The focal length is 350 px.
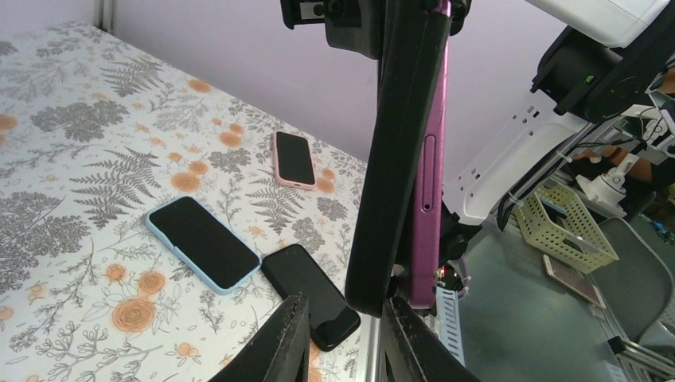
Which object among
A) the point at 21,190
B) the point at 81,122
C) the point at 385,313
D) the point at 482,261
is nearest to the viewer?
the point at 385,313

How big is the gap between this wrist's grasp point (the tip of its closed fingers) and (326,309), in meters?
0.390

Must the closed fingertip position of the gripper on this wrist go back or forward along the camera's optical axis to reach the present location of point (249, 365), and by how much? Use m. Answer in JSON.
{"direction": "back", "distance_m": 0.038}

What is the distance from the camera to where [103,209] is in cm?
43.2

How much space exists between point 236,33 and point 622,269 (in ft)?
3.611

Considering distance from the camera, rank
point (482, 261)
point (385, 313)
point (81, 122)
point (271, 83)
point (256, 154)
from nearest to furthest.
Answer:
point (385, 313) < point (81, 122) < point (256, 154) < point (482, 261) < point (271, 83)

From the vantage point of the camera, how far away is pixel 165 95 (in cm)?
65.0

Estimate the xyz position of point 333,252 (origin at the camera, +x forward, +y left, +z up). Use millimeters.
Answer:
(554, 9, -101)

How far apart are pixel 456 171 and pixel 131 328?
73.4cm

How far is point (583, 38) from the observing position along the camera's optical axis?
14.23 inches

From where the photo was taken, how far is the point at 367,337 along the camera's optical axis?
0.473 meters

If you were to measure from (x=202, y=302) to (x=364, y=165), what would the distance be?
0.478 meters

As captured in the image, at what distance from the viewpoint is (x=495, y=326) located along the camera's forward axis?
0.595 meters

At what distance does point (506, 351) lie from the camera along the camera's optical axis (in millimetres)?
563

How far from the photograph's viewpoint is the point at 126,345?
0.342 metres

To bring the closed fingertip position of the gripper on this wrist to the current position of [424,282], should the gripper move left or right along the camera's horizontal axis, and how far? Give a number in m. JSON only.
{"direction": "right", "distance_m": 0.021}

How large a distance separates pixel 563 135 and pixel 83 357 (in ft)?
1.827

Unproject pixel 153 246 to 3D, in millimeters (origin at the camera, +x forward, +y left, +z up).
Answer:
(427, 231, -70)

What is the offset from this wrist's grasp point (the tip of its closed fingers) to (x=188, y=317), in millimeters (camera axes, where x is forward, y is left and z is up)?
(292, 172, -109)

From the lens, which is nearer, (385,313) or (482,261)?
(385,313)

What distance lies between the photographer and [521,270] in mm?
758

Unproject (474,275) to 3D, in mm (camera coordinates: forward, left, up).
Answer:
(669, -263, -167)

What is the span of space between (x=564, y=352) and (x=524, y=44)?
58.5 cm

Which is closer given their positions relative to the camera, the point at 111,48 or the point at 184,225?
the point at 184,225

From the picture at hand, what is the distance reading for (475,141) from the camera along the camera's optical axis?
799mm

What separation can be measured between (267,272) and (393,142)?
1.364 feet

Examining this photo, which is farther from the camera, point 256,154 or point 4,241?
point 256,154
